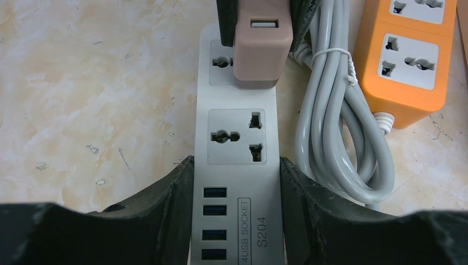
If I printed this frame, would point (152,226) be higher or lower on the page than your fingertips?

Lower

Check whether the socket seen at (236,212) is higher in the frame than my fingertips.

No

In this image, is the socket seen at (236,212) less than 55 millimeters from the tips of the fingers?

Yes

